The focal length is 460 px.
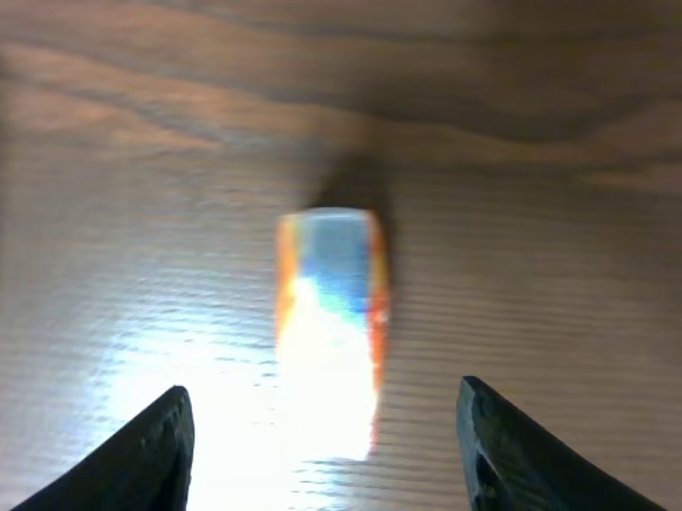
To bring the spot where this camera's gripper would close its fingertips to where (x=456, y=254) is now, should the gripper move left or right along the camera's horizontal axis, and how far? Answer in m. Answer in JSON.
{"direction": "right", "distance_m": 0.051}

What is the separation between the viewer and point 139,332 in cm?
18.0

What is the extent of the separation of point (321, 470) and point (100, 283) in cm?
11.8

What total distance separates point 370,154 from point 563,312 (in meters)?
0.101

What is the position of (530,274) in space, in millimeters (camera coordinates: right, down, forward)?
(75, 8, 188)

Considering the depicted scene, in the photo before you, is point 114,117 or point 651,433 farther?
point 651,433

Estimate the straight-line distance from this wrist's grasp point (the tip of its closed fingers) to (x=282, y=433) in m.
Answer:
0.103

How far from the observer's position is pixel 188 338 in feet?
0.595

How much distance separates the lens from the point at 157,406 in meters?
0.077

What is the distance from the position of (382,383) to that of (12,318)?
15.1 centimetres

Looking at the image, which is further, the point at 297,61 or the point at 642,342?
the point at 642,342

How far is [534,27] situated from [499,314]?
0.364 feet

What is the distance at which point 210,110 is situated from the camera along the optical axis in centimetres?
17.2

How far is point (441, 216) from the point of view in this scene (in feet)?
0.600

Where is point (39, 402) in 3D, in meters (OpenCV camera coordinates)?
(-0.123, 0.060, 0.180)

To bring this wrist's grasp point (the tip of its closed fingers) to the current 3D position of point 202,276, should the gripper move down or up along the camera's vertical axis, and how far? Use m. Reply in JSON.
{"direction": "up", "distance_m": 0.026}

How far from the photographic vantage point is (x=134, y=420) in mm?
72

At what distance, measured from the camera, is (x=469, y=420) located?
0.291ft

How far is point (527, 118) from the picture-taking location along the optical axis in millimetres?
181

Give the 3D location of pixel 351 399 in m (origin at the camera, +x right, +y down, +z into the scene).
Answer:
(0.003, 0.045, 0.143)

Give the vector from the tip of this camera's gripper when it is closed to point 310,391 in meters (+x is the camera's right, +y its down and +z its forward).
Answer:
(-0.004, 0.007, 0.047)

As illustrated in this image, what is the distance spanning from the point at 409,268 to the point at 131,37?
138 mm

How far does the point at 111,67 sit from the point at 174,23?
29 mm

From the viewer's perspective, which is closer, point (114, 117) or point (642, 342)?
point (114, 117)

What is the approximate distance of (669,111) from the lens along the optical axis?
184 mm
